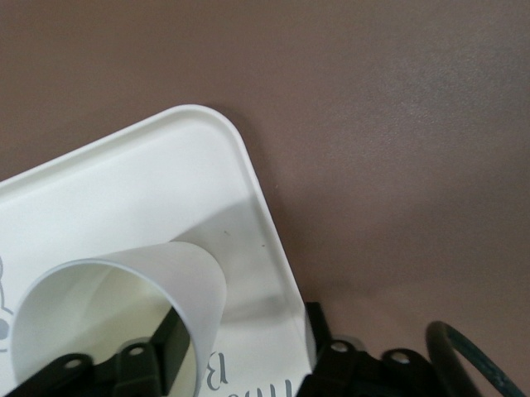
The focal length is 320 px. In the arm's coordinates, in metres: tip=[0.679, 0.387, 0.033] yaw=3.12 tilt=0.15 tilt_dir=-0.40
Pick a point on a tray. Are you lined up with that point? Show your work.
Tray: pixel (171, 177)
Going straight down, the gripper lands at: (256, 294)
Offset right in the picture ≈ -0.051 m
Offset up in the picture ≈ 0.072 m
Picture right, in the arm's axes = (cos(yaw), sin(yaw)) = (cos(3.12), sin(3.12)) = (-1.000, 0.022)
Picture up, in the arm's axes = (-sin(yaw), cos(yaw)) = (-0.022, -1.000)
Move = offset right × picture right + offset up × picture up = -0.051 × (-1.000, 0.022) + 0.072 × (-0.022, -1.000) = (0.049, -0.073) m
Target = tip + move = (0.679, 0.387) + (0.049, -0.073) = (0.728, 0.314) m
Distance to move = √(0.049² + (-0.073)²) = 0.088 m
Lined up (within 0.02 m)? 0.088 ≥ 0.02, so no
